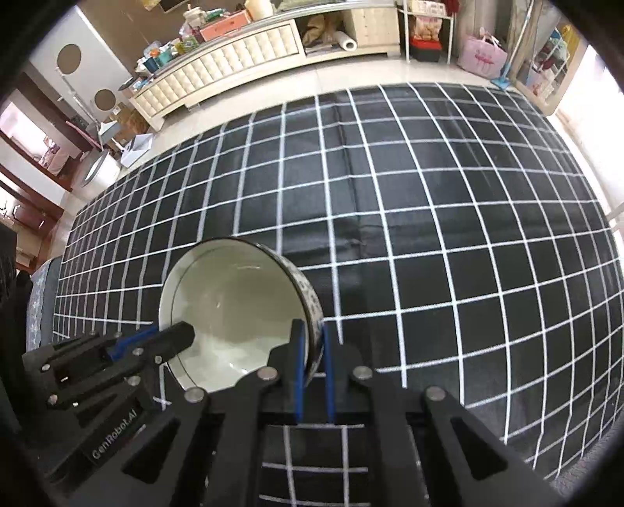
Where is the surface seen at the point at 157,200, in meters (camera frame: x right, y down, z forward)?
(-0.239, -0.099, 0.301)

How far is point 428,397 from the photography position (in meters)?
0.061

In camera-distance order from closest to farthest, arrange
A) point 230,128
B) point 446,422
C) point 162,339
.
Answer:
point 446,422 → point 162,339 → point 230,128

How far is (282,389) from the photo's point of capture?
73 millimetres

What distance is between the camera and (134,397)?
0.223 feet

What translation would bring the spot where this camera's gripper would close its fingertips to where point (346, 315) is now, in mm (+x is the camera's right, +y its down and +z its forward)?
(26, 5, 63)

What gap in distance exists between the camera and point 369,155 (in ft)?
0.779

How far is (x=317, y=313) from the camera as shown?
123 mm

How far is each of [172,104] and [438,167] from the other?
5.456ft

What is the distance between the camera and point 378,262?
0.657 feet

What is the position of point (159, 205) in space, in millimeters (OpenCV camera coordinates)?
(-228, -89, 294)

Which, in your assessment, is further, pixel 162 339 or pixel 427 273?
pixel 427 273

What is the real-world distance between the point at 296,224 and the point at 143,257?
0.738ft

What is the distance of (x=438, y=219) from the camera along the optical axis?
19.9 cm

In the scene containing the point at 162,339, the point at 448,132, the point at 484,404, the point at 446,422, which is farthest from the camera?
the point at 448,132

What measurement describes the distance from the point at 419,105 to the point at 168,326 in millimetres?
374

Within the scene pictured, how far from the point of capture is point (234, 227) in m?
0.245

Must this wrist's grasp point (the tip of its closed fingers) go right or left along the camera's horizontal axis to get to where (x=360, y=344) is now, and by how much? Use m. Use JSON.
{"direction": "right", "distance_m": 0.037}

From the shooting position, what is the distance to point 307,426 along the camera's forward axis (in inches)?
6.59

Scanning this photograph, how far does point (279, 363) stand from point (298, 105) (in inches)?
13.47

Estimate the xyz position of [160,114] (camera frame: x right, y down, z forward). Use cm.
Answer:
(-103.4, -102.4, 113.6)

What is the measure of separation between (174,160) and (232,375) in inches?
13.98

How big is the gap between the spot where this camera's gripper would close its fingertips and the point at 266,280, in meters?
0.046

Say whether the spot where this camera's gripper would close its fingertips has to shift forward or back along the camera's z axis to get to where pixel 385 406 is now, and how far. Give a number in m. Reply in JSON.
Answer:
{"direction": "back", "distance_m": 0.070}

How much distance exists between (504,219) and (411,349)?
163 millimetres

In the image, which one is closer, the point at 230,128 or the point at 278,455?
the point at 278,455

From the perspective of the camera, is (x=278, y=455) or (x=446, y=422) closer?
(x=446, y=422)
